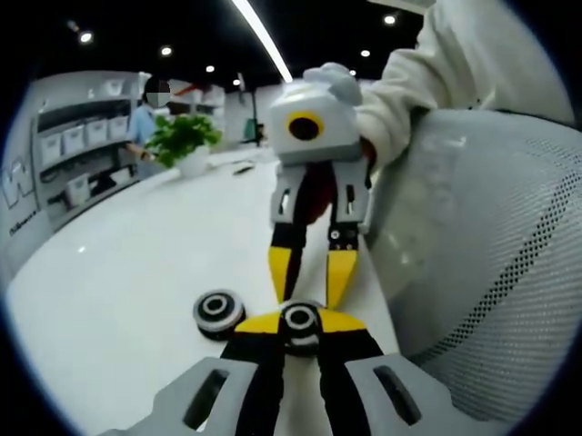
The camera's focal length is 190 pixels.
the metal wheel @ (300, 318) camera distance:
127 millimetres
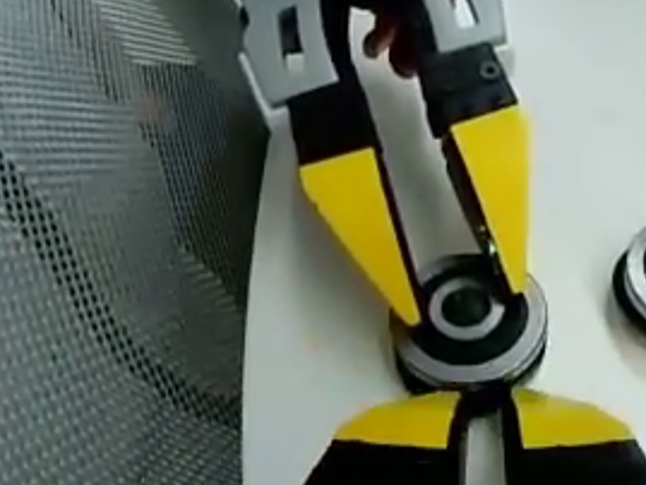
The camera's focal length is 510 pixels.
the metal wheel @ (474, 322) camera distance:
126 millimetres
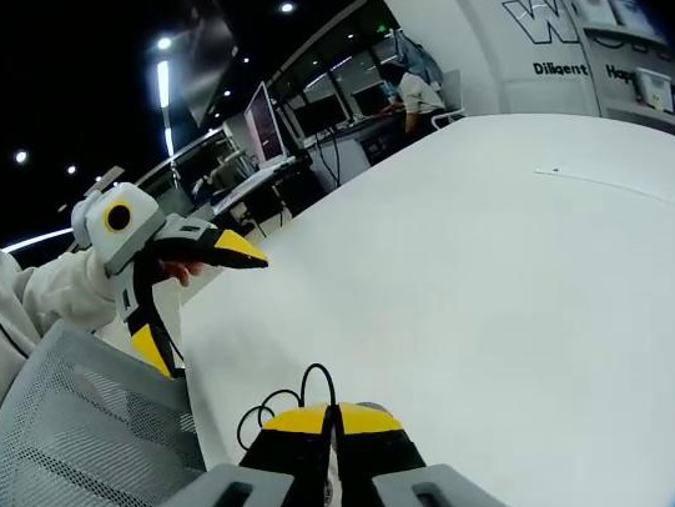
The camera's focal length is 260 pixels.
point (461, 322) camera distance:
189 millimetres
